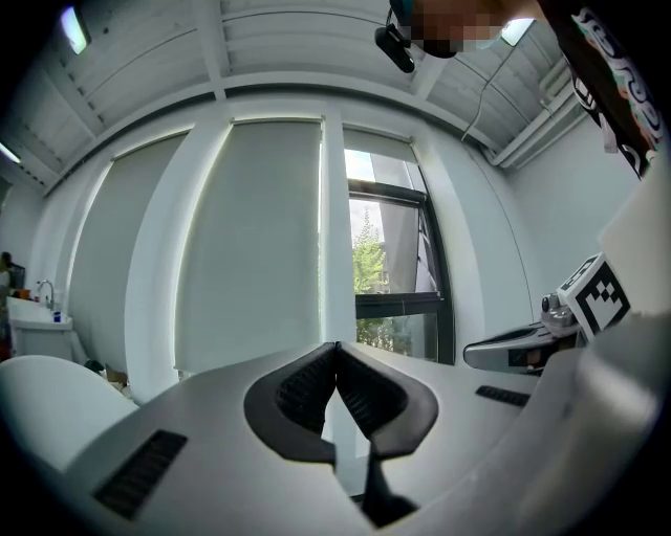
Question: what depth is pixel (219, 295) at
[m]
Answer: 0.712 m

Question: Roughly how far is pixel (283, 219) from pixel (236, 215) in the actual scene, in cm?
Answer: 29.1 cm

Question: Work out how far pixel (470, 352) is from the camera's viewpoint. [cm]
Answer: 13.4 cm

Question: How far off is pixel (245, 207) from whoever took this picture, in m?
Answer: 0.835 m

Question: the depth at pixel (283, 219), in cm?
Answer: 84.9 cm

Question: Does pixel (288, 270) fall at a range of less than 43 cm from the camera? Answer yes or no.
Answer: no

